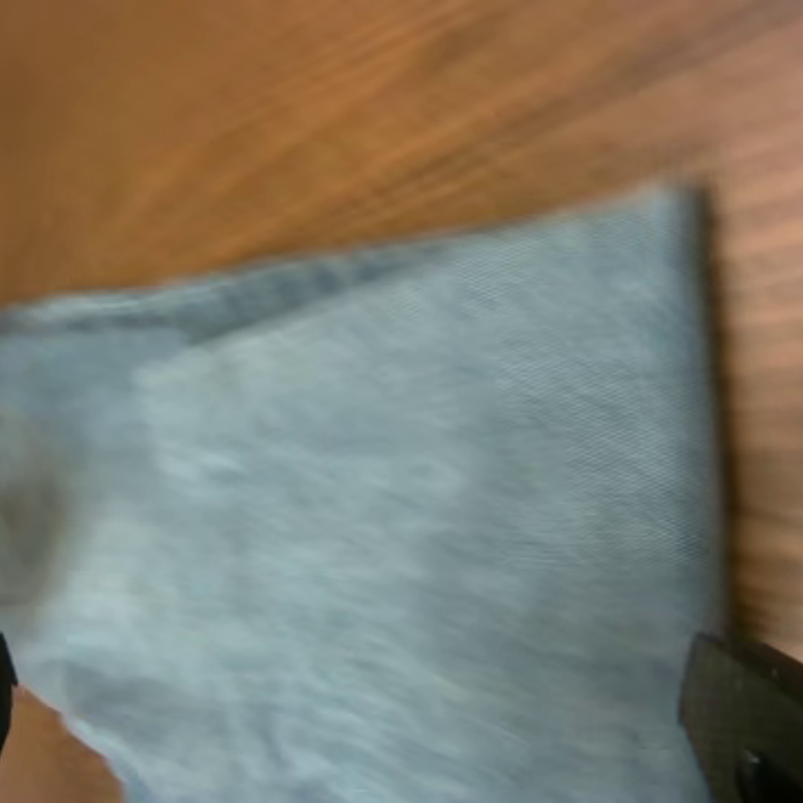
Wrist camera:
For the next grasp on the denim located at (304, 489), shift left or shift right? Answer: left
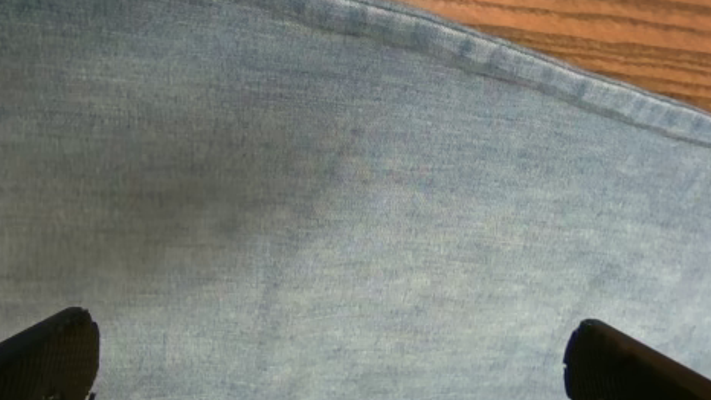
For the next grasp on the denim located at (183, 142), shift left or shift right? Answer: left
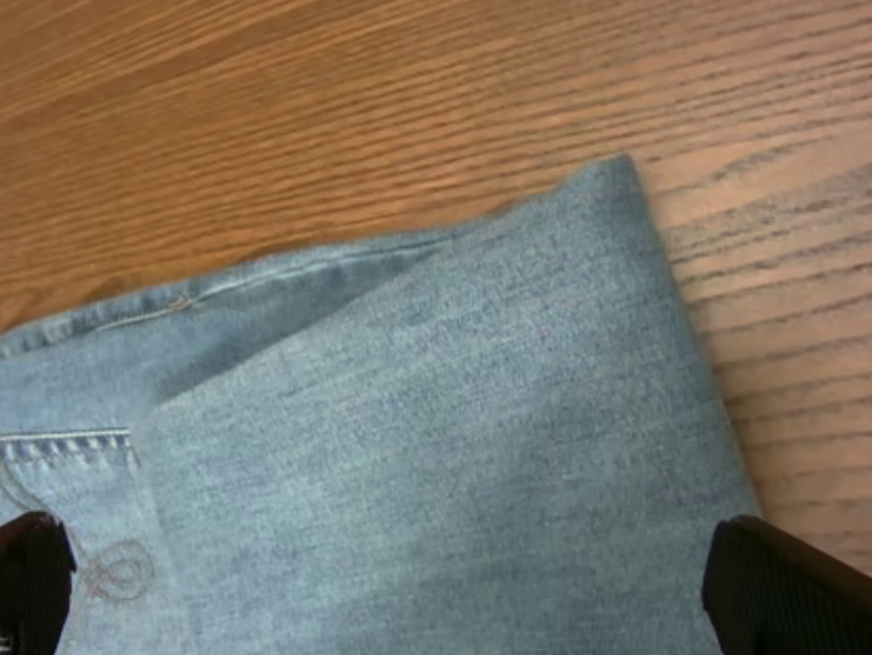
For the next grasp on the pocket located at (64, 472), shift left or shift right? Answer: left
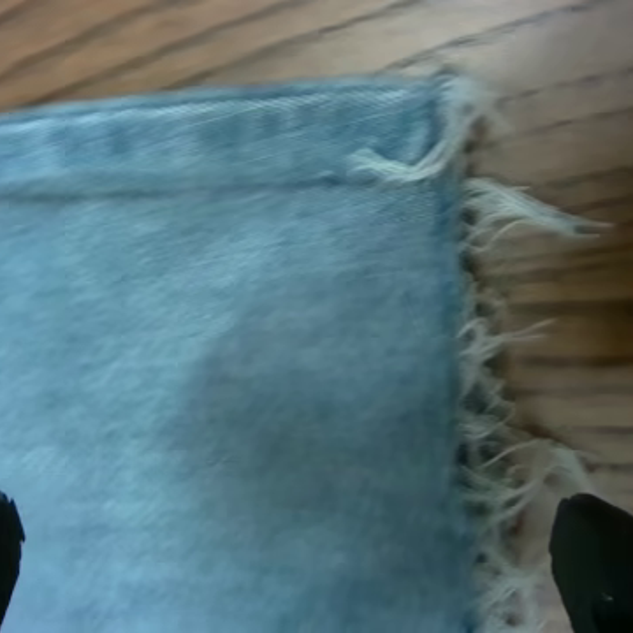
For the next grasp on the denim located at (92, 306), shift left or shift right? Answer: left
